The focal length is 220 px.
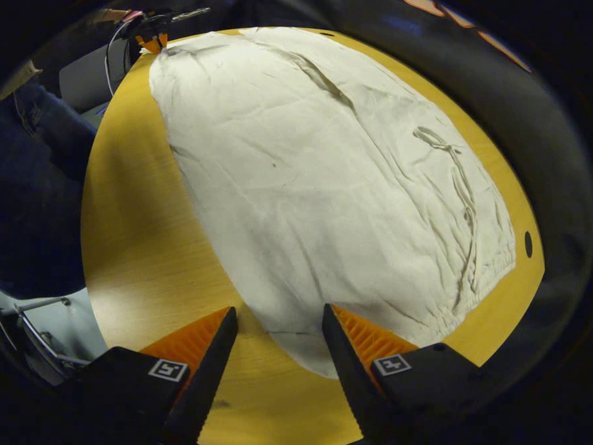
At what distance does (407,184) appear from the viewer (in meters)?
0.216

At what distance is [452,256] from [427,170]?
12.3cm

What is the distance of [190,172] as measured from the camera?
0.612 feet

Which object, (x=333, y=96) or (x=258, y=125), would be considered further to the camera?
(x=333, y=96)

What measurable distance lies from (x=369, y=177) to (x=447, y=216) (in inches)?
4.42

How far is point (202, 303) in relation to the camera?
0.500 ft

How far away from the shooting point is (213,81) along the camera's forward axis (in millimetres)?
239

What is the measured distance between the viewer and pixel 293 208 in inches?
7.38

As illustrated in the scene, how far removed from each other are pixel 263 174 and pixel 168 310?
0.164 m

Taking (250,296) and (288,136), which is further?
(288,136)

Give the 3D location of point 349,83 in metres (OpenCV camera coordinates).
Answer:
(0.091, -0.245, 0.264)

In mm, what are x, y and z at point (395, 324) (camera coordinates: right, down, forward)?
(94, 105, 164)

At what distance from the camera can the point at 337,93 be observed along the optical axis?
255mm

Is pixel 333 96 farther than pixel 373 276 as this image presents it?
Yes

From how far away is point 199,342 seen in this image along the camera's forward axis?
8.8cm

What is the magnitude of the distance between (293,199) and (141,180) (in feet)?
0.523

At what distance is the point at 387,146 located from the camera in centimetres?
23.3
